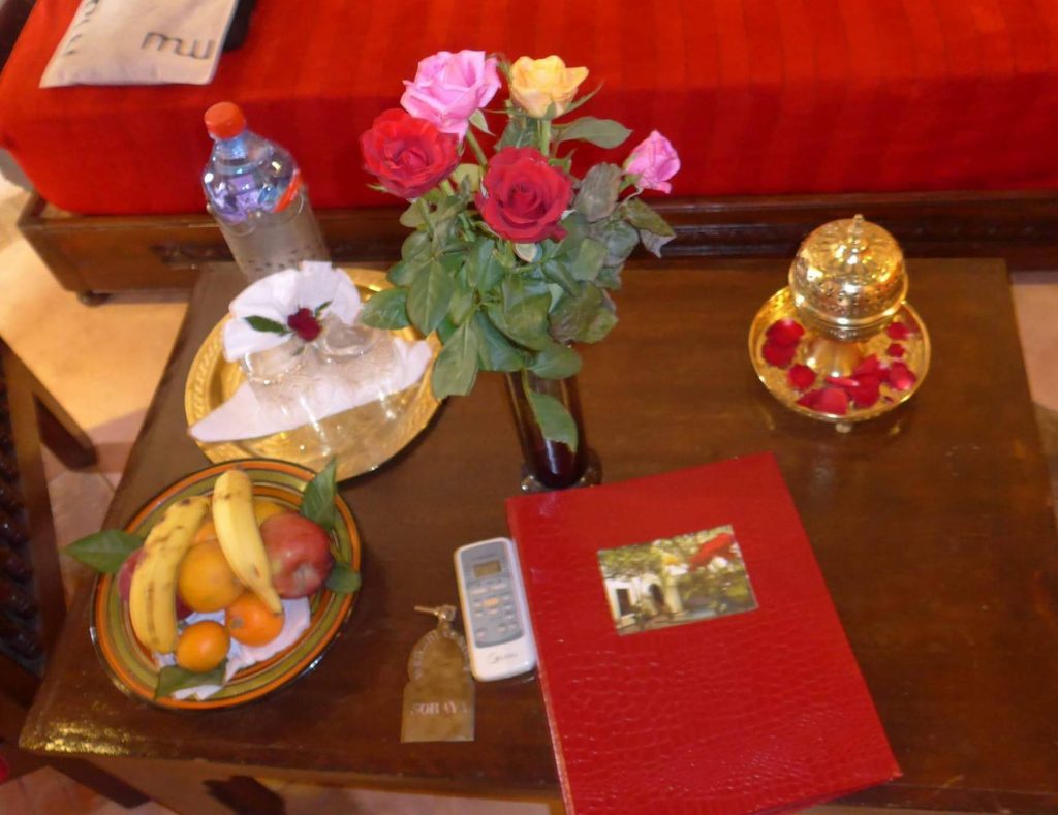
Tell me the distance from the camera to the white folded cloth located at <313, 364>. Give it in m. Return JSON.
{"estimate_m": 1.42}
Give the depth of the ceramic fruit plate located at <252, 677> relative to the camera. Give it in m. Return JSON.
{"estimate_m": 1.24}
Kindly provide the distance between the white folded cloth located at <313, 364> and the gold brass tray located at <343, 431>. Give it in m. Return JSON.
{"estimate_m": 0.08}
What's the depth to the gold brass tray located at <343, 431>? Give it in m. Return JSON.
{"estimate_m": 1.42}
